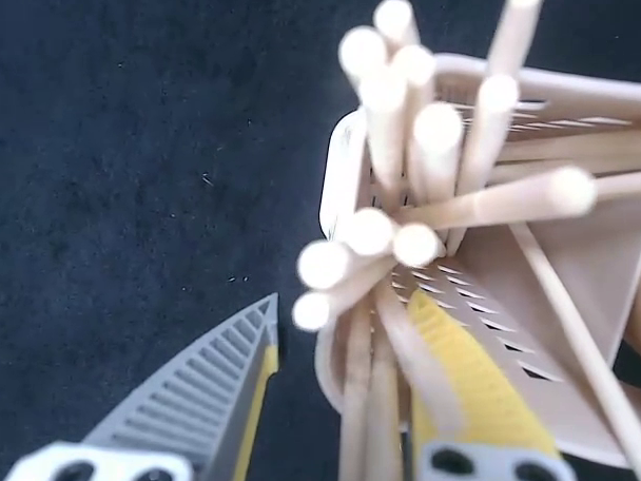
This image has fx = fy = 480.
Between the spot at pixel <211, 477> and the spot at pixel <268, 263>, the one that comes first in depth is the spot at pixel <211, 477>.
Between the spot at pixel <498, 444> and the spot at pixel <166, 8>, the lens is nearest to the spot at pixel <498, 444>.
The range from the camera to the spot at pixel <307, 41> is 231 mm.
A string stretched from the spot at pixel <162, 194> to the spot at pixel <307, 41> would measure 106 mm.
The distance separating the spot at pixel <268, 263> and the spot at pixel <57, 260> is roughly 113 mm.
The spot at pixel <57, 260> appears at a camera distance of 254 mm.
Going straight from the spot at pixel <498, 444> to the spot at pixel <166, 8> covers 231 mm.
